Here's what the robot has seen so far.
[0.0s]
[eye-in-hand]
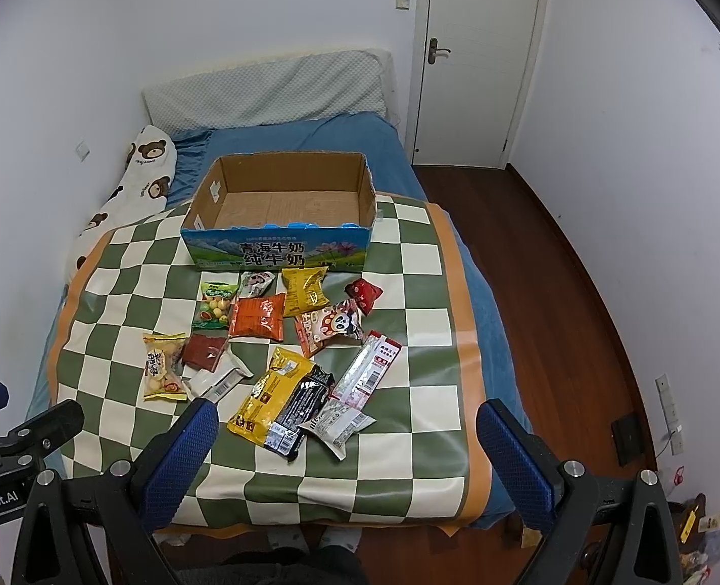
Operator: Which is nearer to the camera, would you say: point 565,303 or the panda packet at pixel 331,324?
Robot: That would be the panda packet at pixel 331,324.
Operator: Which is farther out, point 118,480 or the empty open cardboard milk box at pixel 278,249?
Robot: That's the empty open cardboard milk box at pixel 278,249.
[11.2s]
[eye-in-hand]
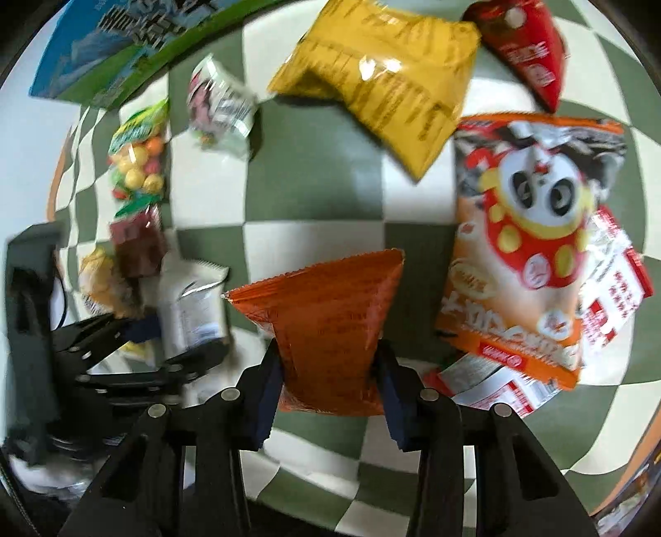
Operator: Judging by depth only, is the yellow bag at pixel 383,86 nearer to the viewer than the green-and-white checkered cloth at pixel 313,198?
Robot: yep
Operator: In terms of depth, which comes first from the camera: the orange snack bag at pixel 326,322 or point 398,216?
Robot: The nearer one is the orange snack bag at pixel 326,322.
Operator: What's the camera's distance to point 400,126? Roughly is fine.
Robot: About 90 millimetres.
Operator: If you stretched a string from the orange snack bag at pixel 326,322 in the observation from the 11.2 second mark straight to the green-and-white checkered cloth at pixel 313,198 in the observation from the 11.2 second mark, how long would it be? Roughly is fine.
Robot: Estimated: 76 millimetres.
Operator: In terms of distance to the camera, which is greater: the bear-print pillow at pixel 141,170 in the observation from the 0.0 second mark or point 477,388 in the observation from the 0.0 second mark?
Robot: That would be the bear-print pillow at pixel 141,170 in the observation from the 0.0 second mark.
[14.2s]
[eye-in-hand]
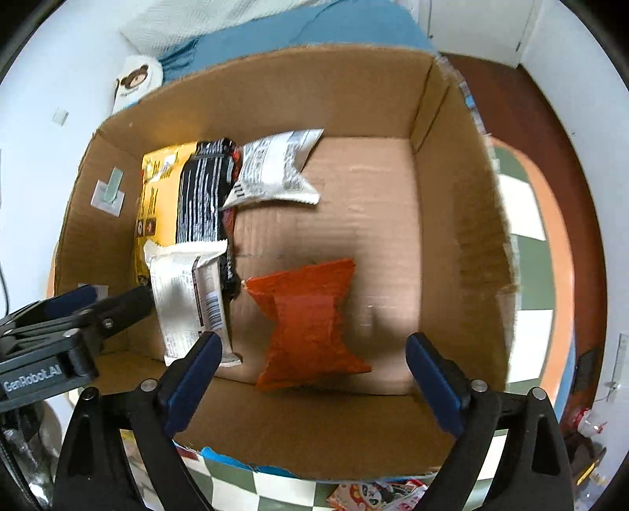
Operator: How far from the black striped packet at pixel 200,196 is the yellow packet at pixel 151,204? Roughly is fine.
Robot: 58 millimetres
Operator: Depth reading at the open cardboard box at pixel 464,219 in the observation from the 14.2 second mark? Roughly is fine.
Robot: Depth: 125 millimetres.
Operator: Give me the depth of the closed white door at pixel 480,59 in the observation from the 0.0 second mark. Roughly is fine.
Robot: Looks like 1544 millimetres.
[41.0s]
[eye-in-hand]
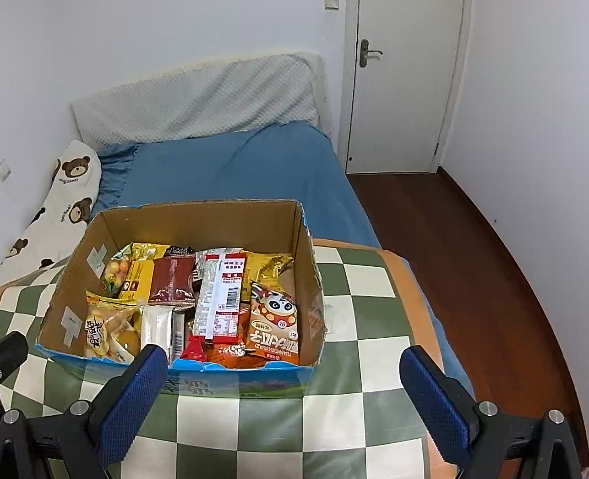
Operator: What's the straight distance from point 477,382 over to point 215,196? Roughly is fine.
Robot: My estimate is 1484 millimetres.
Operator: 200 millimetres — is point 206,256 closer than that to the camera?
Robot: nope
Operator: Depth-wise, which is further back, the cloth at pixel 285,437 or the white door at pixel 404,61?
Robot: That's the white door.
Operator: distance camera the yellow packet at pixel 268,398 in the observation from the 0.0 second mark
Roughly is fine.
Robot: I'd say 446 millimetres.
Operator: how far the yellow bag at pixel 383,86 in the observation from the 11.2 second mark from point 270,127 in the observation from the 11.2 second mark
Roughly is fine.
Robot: approx 80 millimetres
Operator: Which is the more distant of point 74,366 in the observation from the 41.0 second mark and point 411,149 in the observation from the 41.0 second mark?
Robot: Point 411,149 in the observation from the 41.0 second mark is further.
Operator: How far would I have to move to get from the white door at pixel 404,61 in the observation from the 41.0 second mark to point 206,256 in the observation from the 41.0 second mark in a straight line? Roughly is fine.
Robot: 1842 millimetres or so.
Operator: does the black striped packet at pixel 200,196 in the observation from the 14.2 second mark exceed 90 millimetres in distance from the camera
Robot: yep
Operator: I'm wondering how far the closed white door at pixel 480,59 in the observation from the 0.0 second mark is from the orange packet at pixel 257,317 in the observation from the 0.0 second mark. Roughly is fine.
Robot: Close to 2157 millimetres.
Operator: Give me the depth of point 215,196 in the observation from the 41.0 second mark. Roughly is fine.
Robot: It's roughly 1143 millimetres from the lens.
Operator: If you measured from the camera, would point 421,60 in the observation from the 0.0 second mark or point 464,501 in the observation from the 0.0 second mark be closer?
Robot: Looks like point 464,501 in the observation from the 0.0 second mark.
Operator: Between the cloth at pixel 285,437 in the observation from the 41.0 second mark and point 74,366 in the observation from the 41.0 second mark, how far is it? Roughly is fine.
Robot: They're about 274 millimetres apart.
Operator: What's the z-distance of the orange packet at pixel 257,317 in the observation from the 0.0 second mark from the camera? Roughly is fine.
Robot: About 534 millimetres from the camera.
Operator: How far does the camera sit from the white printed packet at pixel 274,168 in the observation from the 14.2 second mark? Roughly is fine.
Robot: 169 millimetres or so.
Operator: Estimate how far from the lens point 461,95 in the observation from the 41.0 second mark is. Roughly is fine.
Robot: Roughly 1631 millimetres.
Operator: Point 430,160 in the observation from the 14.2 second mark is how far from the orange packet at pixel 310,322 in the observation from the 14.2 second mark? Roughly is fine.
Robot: Looks like 155 millimetres.
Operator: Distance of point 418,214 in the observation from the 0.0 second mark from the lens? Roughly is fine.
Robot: 728 millimetres from the camera.
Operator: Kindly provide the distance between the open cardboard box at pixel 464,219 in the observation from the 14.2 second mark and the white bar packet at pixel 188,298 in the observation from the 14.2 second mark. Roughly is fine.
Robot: The distance is about 197 millimetres.
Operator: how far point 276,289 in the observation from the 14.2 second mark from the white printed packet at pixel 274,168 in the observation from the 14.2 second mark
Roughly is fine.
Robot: Best guess: 90 millimetres.
